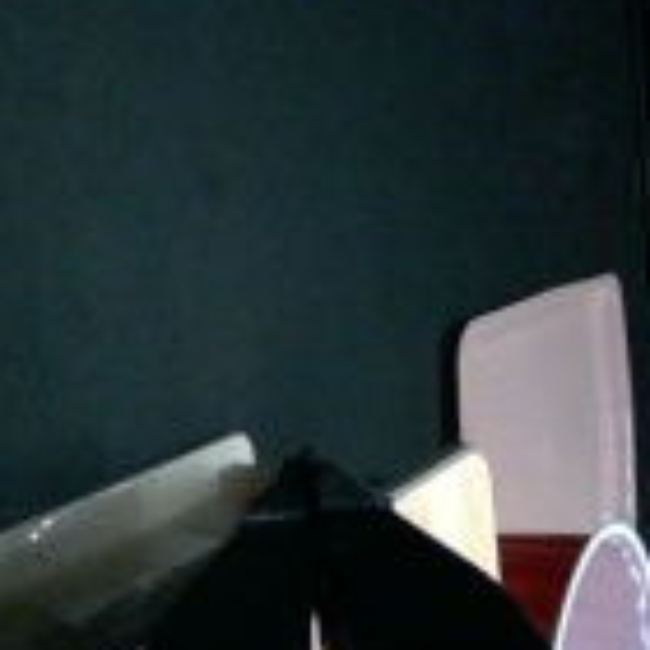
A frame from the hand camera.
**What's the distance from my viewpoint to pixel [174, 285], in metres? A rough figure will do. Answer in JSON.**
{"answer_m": 0.24}

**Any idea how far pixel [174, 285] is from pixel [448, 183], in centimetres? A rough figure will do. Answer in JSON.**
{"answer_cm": 16}

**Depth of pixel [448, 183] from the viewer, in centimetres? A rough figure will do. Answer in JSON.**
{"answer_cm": 36}

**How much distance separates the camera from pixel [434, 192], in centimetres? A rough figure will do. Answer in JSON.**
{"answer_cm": 35}

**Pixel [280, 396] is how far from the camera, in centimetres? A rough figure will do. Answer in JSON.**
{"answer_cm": 28}

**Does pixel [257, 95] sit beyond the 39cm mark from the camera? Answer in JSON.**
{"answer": false}

